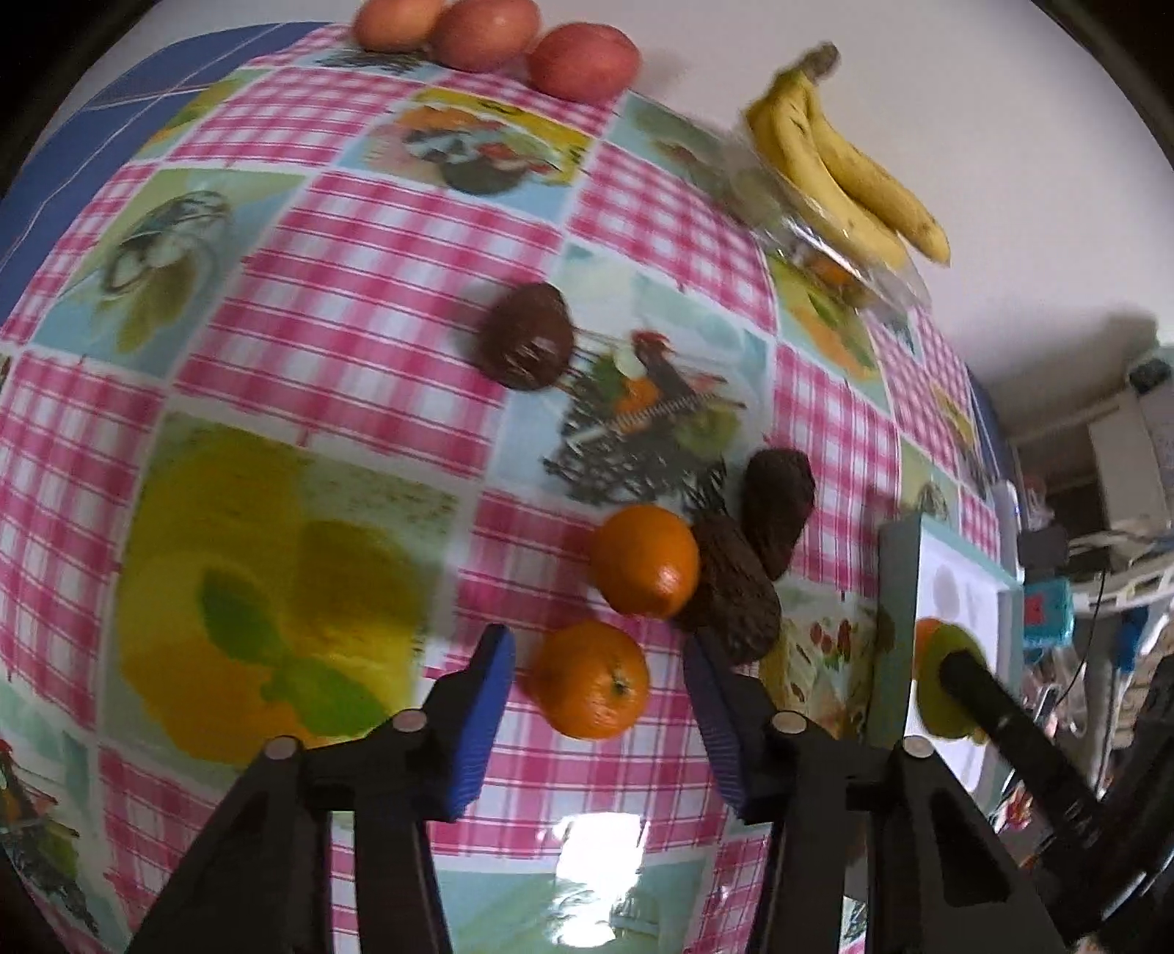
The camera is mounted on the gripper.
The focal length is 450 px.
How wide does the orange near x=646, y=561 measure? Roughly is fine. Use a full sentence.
Side to side, the width of the orange near x=646, y=561 is about 3 cm.
